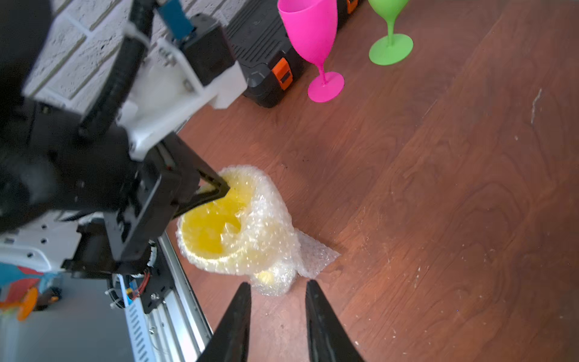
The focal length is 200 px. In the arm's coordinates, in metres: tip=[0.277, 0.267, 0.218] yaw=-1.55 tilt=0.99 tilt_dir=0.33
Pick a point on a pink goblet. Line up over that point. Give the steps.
Pink goblet: at (309, 34)
Going straight down, the gripper lands at: (352, 290)
Gap right in the picture ≈ 0.000 m
Gap up in the picture ≈ 0.330 m
Picture right, in the arm's axes = (cos(yaw), sin(yaw)) = (cos(-1.55), sin(-1.55)) = (0.021, -1.000)
Picture up, in the arm's axes = (-sin(yaw), cos(yaw)) = (1.000, 0.021)
Move = gap right × picture right + gap up × picture up = 0.000 × (0.021, -1.000) + 0.330 × (1.000, 0.021) = (0.330, 0.007) m
Target = tip + move = (0.277, 0.267) + (0.330, 0.007) = (0.607, 0.274) m
Length of the move = √(0.330² + 0.007²) = 0.330 m
Lined up already (within 0.02 m)? 0.330 ≥ 0.02, so no
